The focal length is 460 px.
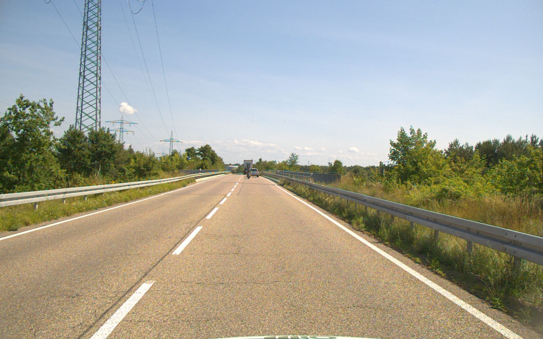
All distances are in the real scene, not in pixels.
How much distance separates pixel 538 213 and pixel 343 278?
8988 millimetres

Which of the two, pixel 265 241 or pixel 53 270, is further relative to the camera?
pixel 265 241

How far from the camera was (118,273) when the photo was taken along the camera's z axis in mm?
6736

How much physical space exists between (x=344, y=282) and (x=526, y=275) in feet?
7.51

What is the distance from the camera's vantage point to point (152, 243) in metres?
9.50

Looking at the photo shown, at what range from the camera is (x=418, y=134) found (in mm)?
29928

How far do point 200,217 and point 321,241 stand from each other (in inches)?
230

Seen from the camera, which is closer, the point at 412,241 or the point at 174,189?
the point at 412,241

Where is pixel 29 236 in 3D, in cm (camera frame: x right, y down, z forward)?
(-553, 148, 1024)

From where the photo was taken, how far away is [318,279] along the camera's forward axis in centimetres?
640

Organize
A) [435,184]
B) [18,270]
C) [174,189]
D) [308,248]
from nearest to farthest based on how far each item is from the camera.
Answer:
1. [18,270]
2. [308,248]
3. [435,184]
4. [174,189]

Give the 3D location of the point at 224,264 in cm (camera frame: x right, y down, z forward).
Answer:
(-84, 152, 742)

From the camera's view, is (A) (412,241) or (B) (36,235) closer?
(A) (412,241)

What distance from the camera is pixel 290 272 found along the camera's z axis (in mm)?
6888

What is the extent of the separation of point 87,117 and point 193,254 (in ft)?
195

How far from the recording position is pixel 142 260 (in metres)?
7.81

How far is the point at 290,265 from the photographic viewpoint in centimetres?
738

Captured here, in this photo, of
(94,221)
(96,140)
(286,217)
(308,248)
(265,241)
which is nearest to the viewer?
(308,248)

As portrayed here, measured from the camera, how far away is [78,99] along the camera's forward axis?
6177 cm

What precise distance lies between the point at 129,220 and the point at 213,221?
2.45m

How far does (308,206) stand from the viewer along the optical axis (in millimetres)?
18906

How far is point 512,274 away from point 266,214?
10.3 m

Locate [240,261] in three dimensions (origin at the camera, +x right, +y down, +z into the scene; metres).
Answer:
(-0.59, 1.52, 7.73)
